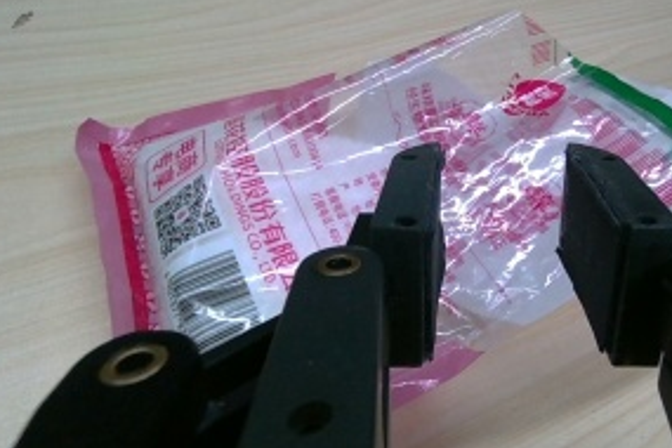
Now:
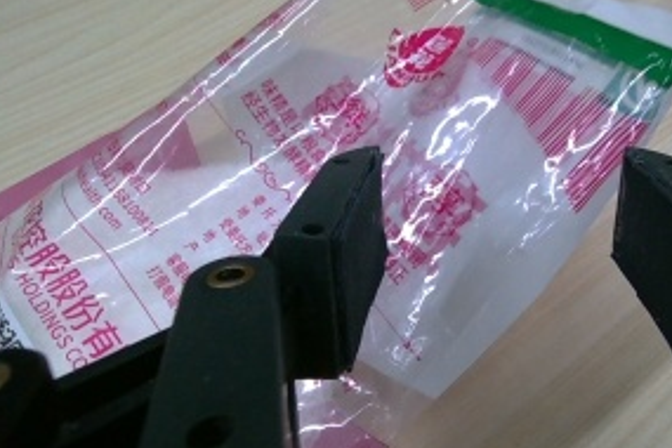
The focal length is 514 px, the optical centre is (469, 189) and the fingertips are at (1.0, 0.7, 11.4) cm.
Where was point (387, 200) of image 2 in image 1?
[494, 191]
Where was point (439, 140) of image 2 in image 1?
[535, 159]
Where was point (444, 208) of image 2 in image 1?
[538, 206]
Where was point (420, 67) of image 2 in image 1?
[530, 105]
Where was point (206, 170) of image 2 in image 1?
[366, 135]
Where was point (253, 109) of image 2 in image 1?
[410, 100]
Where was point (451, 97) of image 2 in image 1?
[545, 132]
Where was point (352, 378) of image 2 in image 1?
[453, 307]
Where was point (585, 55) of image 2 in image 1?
[657, 127]
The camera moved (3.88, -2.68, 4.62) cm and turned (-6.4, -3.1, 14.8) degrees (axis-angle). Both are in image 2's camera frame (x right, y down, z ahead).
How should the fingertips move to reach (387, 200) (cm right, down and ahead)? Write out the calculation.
In image 1: (494, 191)
Lens distortion: small
With the camera's turn undone = (494, 191) rotated by (6.4, 3.1, -14.8) degrees = (514, 124)
Disparity in x = 514 - 387 = 127 px
Pixels from centre = 514 - 469 = 45 px
Depth = (focal length * move right - pixels from centre * move ahead) / disparity = (514 * 3.88 - 45 * 4.62) / 127 = (1994.32 - 207.9) / 127 = 1786.42 / 127 = 14.1 cm
Right of the camera = (x - centre x) * depth / focal length = (387 - 469) * 14.1 / 514 = -2.2 cm
Down from the camera = (y - centre y) * depth / focal length = (200 - 189) * 14.1 / 514 = 0.3 cm
Offset = (right, down, depth) - fingertips = (-2.2, 0.3, 14.1) - (1.0, 0.7, 11.4) = (-3.2, -0.4, 2.7) cm
Between the fingers? no
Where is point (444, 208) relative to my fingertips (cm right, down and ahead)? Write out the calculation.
In image 1: (538, 206)
Lens distortion: small
With the camera's turn undone = (538, 206) rotated by (6.4, 3.1, -14.8) degrees = (561, 127)
Disparity in x = 561 - 444 = 117 px
Pixels from centre = 561 - 469 = 92 px
Depth = (focal length * move right - pixels from centre * move ahead) / disparity = (514 * 3.88 - 92 * 4.62) / 117 = (1994.32 - 425.04) / 117 = 1569.28 / 117 = 13.4 cm
Right of the camera = (x - centre x) * depth / focal length = (444 - 469) * 13.4 / 514 = -0.7 cm
Down from the camera = (y - centre y) * depth / focal length = (208 - 189) * 13.4 / 514 = 0.5 cm
Offset = (right, down, depth) - fingertips = (-0.7, 0.5, 13.4) - (1.0, 0.7, 11.4) = (-1.7, -0.2, 2.0) cm
Between the fingers? no
